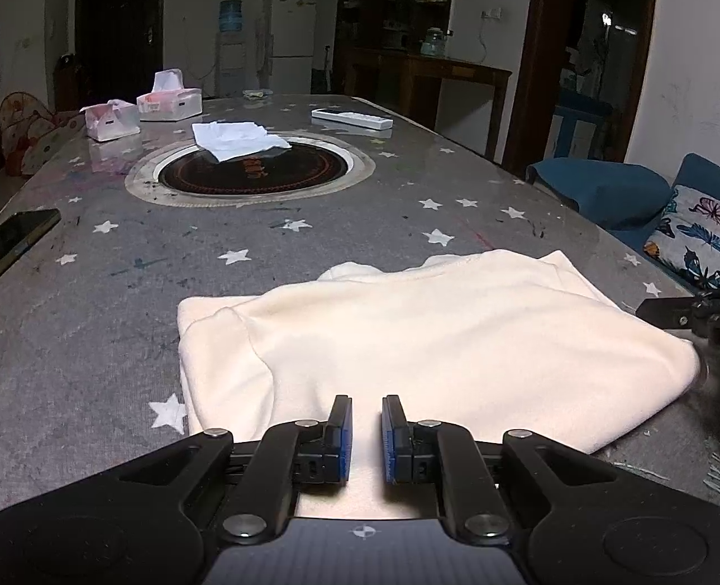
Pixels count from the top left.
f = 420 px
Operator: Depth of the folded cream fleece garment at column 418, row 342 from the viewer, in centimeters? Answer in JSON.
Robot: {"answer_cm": 19.8}
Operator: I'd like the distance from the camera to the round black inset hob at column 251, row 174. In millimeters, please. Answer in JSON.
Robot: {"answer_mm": 467}
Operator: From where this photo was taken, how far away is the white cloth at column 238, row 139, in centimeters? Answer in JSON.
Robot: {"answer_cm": 57.6}
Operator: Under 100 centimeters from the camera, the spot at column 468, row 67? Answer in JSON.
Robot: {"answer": false}
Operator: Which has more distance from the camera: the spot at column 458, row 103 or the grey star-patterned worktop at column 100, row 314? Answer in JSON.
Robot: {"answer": "spot at column 458, row 103"}
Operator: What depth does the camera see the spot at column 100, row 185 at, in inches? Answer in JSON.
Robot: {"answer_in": 16.7}
